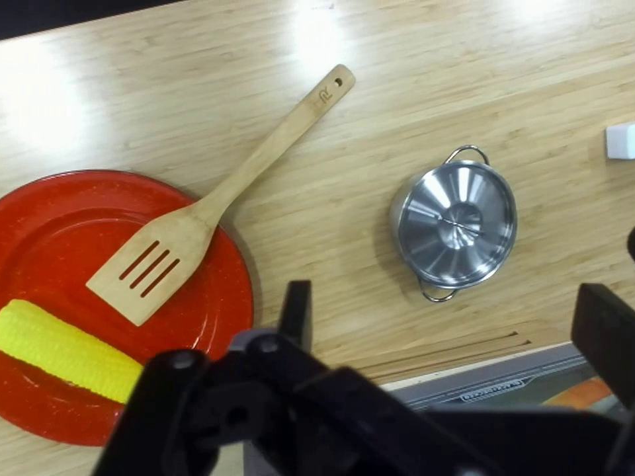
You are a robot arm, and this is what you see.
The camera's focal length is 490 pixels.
Which is the far one, pixel column 618, row 82 or pixel column 63, row 336? Answer: Pixel column 618, row 82.
Which is the far one, pixel column 196, row 94 or pixel column 605, row 209? Answer: Pixel column 605, row 209.
Which is the far one, pixel column 629, row 90 or pixel column 135, row 428? Answer: Pixel column 629, row 90.
the depth at pixel column 297, row 22? Round it. Answer: 44 centimetres.
How far is pixel column 297, row 22 located from pixel column 605, row 209? Round it. Answer: 39 centimetres.
If I drew a straight line from pixel column 135, row 428 to pixel column 63, row 336, how long would it be? Round it. Answer: 39 centimetres.
